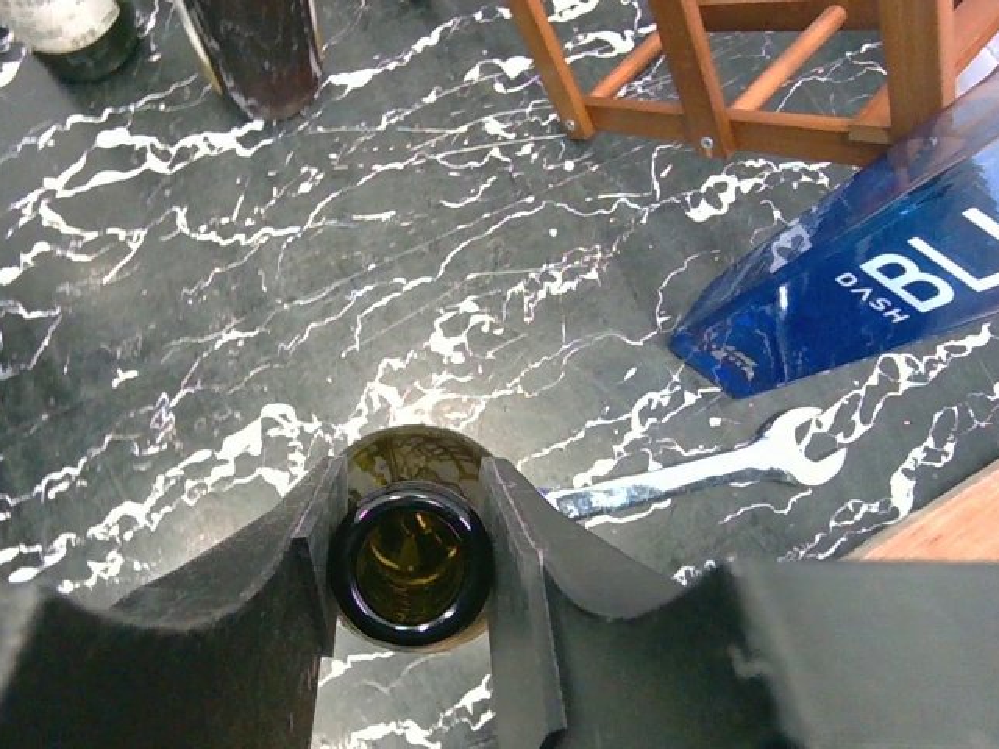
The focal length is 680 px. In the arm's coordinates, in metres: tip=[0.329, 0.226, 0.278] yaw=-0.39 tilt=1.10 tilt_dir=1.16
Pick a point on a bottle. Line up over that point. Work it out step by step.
Bottle: pixel (411, 542)
Where the gripper would land: (415, 469)
Error right in the picture ≈ -0.002 m
Error up in the picture ≈ -0.016 m
Picture right, in the arm's axes = (cos(yaw), sin(yaw)) = (cos(-0.39), sin(-0.39)) = (0.925, -0.380)
Picture up, in the arm's axes = (-sin(yaw), cos(yaw)) = (0.380, 0.925)
Move = error right * picture right + error up * picture up = -0.002 * (0.925, -0.380) + (-0.016) * (0.380, 0.925) = (-0.008, -0.014) m
Target = tip + move = (0.329, 0.226) + (-0.008, -0.014) = (0.321, 0.212) m
Length of the move = sqrt((-0.008)^2 + (-0.014)^2) = 0.016 m
Lined up before moving (within 0.02 m)? 0.016 < 0.02, so yes
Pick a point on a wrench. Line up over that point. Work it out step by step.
Wrench: pixel (765, 459)
Where the gripper would land: (415, 469)
Error right in the picture ≈ 0.223 m
Error up in the picture ≈ 0.029 m
Picture right, in the arm's axes = (cos(yaw), sin(yaw)) = (cos(-0.39), sin(-0.39)) = (0.925, -0.380)
Picture up, in the arm's axes = (-sin(yaw), cos(yaw)) = (0.380, 0.925)
Move = error right * picture right + error up * picture up = 0.223 * (0.925, -0.380) + 0.029 * (0.380, 0.925) = (0.217, -0.058) m
Target = tip + move = (0.329, 0.226) + (0.217, -0.058) = (0.546, 0.168) m
Length of the move = sqrt(0.217^2 + (-0.058)^2) = 0.225 m
Lined up before moving (within 0.02 m)? 0.225 >= 0.02, so no
